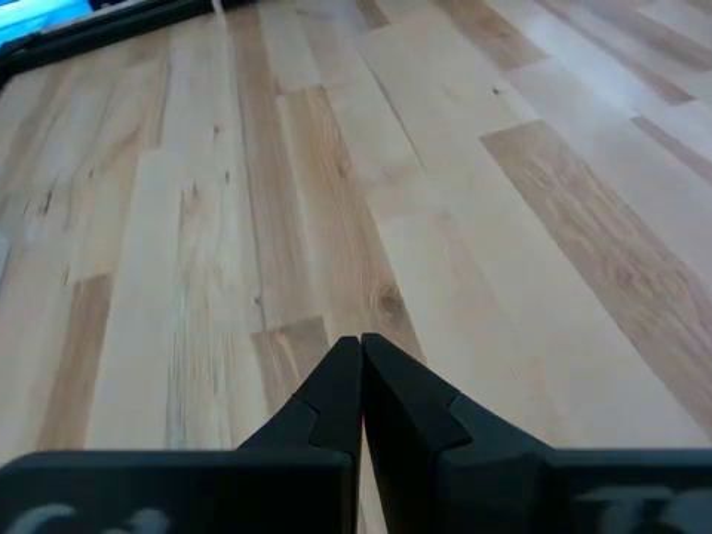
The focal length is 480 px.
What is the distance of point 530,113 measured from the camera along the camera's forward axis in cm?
35.8

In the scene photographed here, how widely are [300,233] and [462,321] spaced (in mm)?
123

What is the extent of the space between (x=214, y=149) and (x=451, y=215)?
0.222 meters

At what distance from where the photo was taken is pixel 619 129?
32.8 cm

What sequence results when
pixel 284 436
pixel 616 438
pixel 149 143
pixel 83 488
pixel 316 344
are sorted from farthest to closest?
pixel 149 143 → pixel 316 344 → pixel 616 438 → pixel 284 436 → pixel 83 488

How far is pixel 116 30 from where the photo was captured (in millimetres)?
646

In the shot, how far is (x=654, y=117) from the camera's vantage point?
1.084ft

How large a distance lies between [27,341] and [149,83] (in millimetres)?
364

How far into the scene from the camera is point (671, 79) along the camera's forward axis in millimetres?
355

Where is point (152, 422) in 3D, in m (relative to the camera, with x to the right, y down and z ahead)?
(-0.106, 0.080, 0.238)

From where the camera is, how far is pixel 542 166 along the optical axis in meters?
0.317

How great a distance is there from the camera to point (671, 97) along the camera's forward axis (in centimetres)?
34.2

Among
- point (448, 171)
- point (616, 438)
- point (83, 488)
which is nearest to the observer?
point (83, 488)

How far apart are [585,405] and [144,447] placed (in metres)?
0.205

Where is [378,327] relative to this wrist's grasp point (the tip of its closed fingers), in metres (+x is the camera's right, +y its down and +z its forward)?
(0.011, 0.011, 0.144)

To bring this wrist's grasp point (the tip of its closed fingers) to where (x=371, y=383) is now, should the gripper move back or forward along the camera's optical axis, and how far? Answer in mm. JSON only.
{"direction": "back", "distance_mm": 24}

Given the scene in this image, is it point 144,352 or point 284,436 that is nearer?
point 284,436

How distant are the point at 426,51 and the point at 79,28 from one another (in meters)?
0.533

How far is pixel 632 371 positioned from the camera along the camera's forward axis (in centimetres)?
21.5

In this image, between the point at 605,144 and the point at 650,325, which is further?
the point at 605,144

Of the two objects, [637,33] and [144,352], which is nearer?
[144,352]

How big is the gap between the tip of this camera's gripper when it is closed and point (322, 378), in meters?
0.030

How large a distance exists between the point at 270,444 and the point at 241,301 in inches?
9.16

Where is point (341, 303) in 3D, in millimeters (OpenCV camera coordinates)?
(-9, 20, 269)

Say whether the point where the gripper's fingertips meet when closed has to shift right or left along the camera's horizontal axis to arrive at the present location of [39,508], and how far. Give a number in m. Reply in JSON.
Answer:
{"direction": "left", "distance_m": 0.024}

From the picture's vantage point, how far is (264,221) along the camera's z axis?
331 mm

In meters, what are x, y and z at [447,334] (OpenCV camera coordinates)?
(0.045, 0.034, 0.244)
